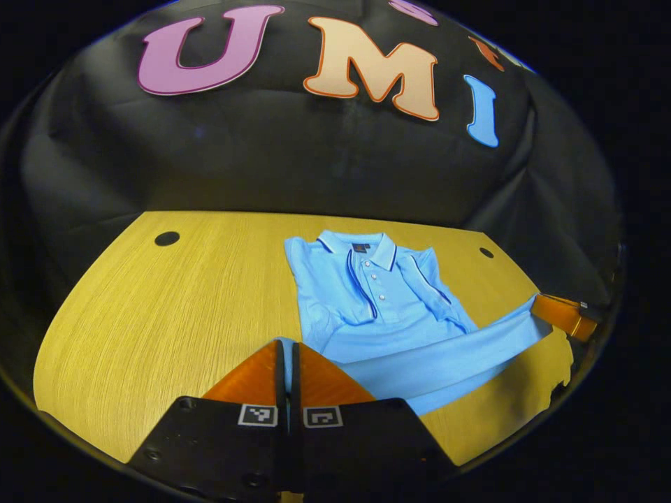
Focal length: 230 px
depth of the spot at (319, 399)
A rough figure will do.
It's about 0.08 m away.
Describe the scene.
A wrist or hand-held gripper with orange fingers is at work over a wooden tabletop where a garment is partly folded. Another orange finger tip is visible at the right, by the end of a stretched part of the fabric. Behind the table hangs a black backdrop with colorful cut-out letters.
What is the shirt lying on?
A wooden tabletop.
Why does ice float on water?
Ice is less dense than liquid water.
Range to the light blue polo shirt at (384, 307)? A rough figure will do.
About 0.31 m.
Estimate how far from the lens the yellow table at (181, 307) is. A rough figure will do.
The depth is 0.23 m.
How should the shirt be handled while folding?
Grip the fabric gently by its edge and lay it down smoothly to avoid wrinkles.
